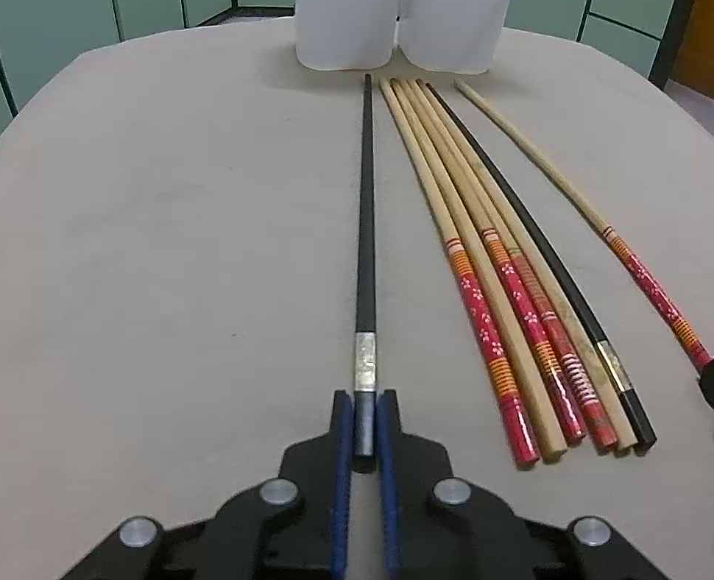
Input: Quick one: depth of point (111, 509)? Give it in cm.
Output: About 10.2 cm.
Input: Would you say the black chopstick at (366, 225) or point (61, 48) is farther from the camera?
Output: Point (61, 48).
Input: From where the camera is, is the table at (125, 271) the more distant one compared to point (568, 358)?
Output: Yep.
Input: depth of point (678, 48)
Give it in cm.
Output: About 139.9 cm.
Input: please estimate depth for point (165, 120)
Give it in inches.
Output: About 9.1 in.
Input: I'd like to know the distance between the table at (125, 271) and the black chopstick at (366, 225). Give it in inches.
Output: About 3.7 in.
